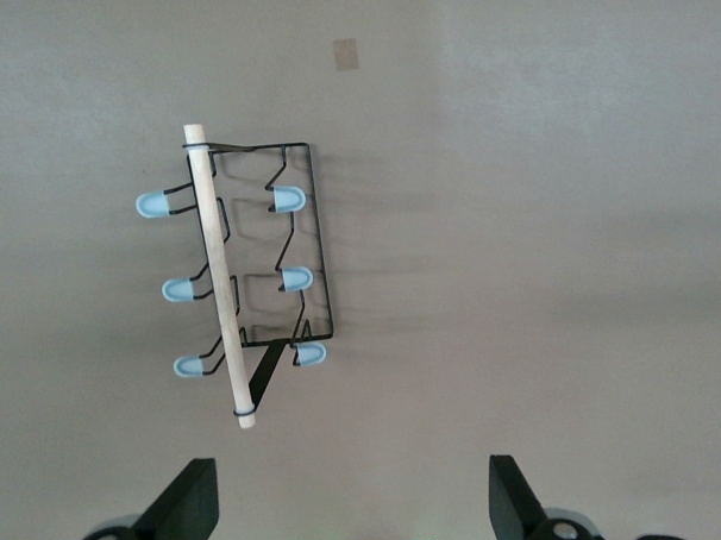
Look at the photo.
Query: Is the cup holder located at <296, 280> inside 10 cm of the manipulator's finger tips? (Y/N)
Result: N.
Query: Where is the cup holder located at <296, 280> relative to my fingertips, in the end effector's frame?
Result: 6.5 cm left, then 5.1 cm up, then 23.8 cm forward.
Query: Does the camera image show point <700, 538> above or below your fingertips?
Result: Below.
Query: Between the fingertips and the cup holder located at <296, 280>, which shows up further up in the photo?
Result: The cup holder located at <296, 280>.
